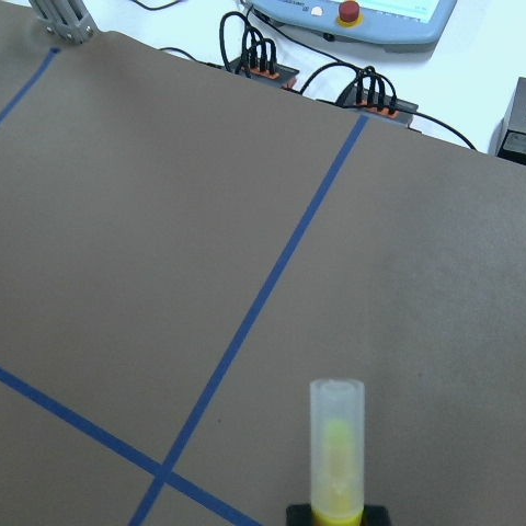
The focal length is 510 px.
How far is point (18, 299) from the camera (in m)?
0.524
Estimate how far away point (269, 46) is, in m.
0.755
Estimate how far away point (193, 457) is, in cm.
43.2
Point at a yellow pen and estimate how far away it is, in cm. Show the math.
Position in the image: (335, 399)
Edge pixels: (311, 452), (363, 452)
Apparent size = 363 − 311 = 52 px
True size ≈ 1.6 cm
Distance from the camera = focal length × true size / apparent size = 510 × 1.6 / 52 = 15.7 cm
